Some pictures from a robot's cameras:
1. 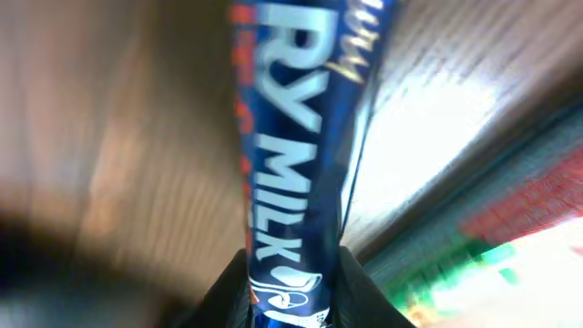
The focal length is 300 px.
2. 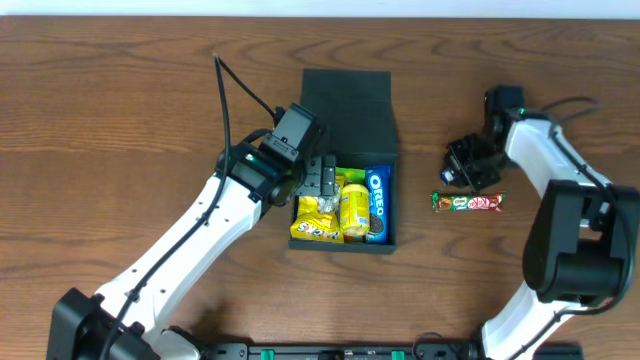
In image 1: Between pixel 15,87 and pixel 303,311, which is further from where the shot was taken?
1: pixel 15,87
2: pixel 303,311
1
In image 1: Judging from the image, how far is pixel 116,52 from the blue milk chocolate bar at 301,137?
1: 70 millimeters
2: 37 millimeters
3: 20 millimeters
1
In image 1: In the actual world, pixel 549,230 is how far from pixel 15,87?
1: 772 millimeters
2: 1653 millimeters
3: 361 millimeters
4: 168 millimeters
4
